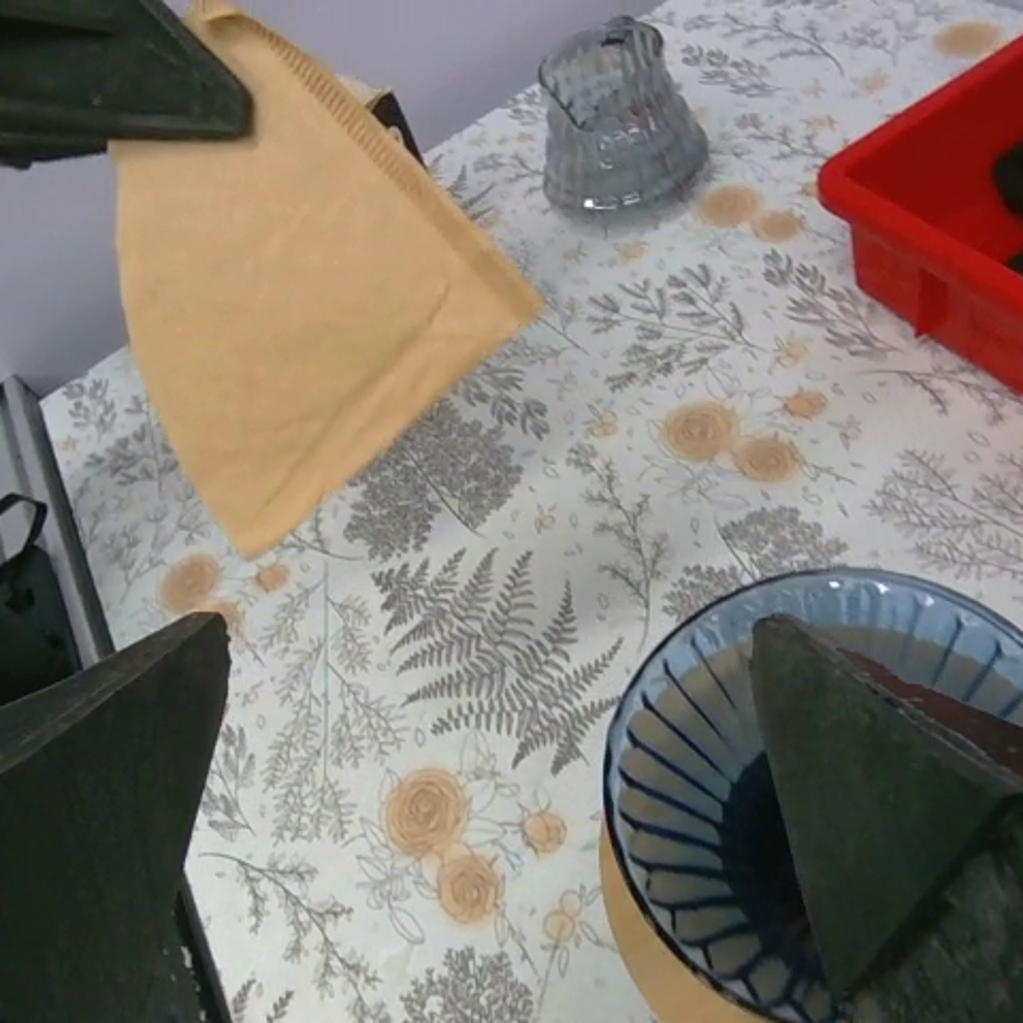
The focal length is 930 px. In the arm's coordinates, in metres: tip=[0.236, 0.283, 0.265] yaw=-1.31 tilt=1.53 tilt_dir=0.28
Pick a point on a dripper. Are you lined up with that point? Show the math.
Dripper: at (710, 789)
Going straight down, the gripper lands at: (709, 964)
Error right in the image ≈ 0.023 m
Error up in the image ≈ 0.008 m
Image right, in the arm's axes = (cos(yaw), sin(yaw)) = (cos(-1.31), sin(-1.31)) = (0.258, -0.966)
Image up, in the arm's axes = (-sin(yaw), cos(yaw)) = (0.966, 0.258)
Move = error right × image right + error up × image up = 0.023 × (0.258, -0.966) + 0.008 × (0.966, 0.258) = (0.014, -0.020) m
Goal = tip + move = (0.236, 0.283) + (0.014, -0.020) = (0.250, 0.263) m
Length of the move = √(0.014² + (-0.020)²) = 0.024 m
Lined up (within 0.02 m)? 0.024 ≥ 0.02, so no
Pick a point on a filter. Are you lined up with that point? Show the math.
Filter: at (295, 299)
Going straight down, the gripper lands at: (709, 964)
Error right in the image ≈ -0.056 m
Error up in the image ≈ 0.112 m
Image right, in the arm's axes = (cos(yaw), sin(yaw)) = (cos(-1.31), sin(-1.31)) = (0.258, -0.966)
Image up, in the arm's axes = (-sin(yaw), cos(yaw)) = (0.966, 0.258)
Move = error right × image right + error up × image up = -0.056 × (0.258, -0.966) + 0.112 × (0.966, 0.258) = (0.094, 0.083) m
Goal = tip + move = (0.236, 0.283) + (0.094, 0.083) = (0.330, 0.366) m
Length of the move = √(0.094² + 0.083²) = 0.125 m
Lined up (within 0.02 m)? 0.125 ≥ 0.02, so no
